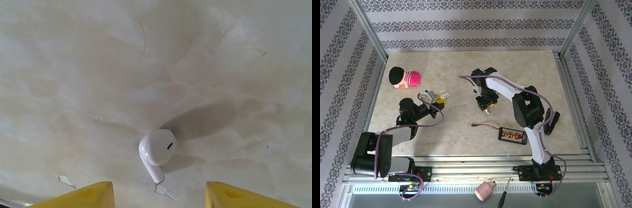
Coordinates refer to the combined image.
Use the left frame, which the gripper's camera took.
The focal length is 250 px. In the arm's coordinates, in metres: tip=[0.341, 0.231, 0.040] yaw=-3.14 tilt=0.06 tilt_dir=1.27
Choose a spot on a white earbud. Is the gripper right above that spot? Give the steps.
White earbud: at (158, 149)
Spot straight below the gripper: (162, 157)
Error right in the image: about -0.002 m
Error up in the image: about 0.004 m
Image right, in the arm's axes = (cos(yaw), sin(yaw)) = (cos(-3.14), sin(-3.14)) = (-1.000, -0.002)
Image up, in the arm's axes = (-sin(yaw), cos(yaw)) = (0.002, -1.000)
Move = error right * image right + error up * image up = -0.002 * (-1.000, -0.002) + 0.004 * (0.002, -1.000) = (0.002, -0.004) m
New position = tip + move = (0.341, 0.231) + (0.002, -0.004) = (0.343, 0.227) m
Distance to move = sqrt(0.002^2 + (-0.004)^2) = 0.004 m
Lined up (within 0.02 m)? 0.004 < 0.02, so yes
